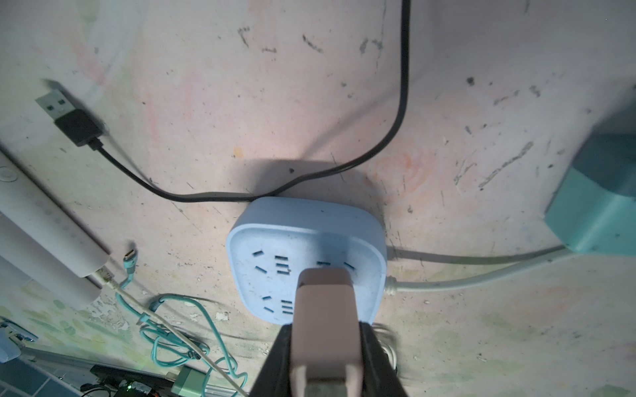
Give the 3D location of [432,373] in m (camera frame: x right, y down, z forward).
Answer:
(0.117, 0.165, 0.236)

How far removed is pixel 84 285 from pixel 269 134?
0.28m

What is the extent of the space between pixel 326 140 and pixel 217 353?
320 mm

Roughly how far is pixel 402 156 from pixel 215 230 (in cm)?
14.2

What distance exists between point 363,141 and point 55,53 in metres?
0.17

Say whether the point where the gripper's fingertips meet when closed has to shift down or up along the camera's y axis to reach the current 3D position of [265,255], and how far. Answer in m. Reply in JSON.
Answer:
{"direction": "up", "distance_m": 0.023}

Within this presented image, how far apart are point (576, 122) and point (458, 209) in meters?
0.06

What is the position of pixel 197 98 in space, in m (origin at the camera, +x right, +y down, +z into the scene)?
(-0.065, -0.053, 0.118)

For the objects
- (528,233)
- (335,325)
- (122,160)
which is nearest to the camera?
(335,325)

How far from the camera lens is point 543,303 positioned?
157mm

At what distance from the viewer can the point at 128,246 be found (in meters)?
0.20

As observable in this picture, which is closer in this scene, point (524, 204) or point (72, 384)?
point (524, 204)

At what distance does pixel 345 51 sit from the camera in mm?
97

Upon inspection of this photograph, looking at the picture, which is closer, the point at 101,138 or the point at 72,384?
the point at 101,138

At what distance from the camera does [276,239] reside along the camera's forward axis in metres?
0.12

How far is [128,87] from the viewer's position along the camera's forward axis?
121mm

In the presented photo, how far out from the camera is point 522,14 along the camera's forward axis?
0.08 m

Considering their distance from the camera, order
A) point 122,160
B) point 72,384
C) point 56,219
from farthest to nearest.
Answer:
point 72,384, point 56,219, point 122,160

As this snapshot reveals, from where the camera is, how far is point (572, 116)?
0.10 metres

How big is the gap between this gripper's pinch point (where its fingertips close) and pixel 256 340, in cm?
20.8

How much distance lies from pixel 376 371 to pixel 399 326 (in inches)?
5.95

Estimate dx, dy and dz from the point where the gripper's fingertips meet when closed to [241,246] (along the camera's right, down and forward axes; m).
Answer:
(-0.047, -0.028, 0.035)

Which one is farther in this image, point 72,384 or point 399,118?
point 72,384

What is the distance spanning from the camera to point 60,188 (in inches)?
6.89

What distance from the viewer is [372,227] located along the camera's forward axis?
124 mm

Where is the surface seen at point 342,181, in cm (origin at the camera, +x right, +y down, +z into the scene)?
(1.2, -1.3, 13.0)

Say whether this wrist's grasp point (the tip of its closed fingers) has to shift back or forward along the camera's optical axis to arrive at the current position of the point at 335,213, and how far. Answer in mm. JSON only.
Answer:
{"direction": "forward", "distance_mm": 29}
